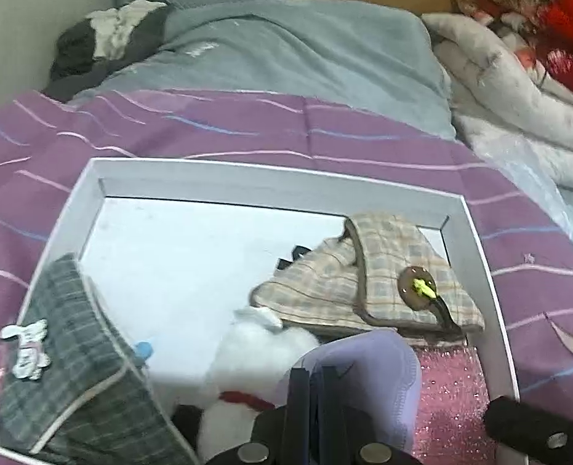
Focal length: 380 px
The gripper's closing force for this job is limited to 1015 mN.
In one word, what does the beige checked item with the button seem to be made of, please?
Fabric

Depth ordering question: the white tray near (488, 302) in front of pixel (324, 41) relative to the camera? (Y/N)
Y

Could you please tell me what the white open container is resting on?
It is resting on a purple patterned cloth.

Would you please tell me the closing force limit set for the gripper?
The closing force limit is 1015 mN.

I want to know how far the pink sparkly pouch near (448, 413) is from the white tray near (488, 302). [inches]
2.8

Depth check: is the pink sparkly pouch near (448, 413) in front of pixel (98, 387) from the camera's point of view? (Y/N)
N

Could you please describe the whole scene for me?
An open white tray or box sits on a purple patterned cloth and holds several soft-looking items, including a beige checked piece with a button, a dark grey checked piece, a fluffy white item, a lavender item and a pink sparkly one. Dark gripper parts show at the bottom edge, and more bedding or cloth lies in the background.

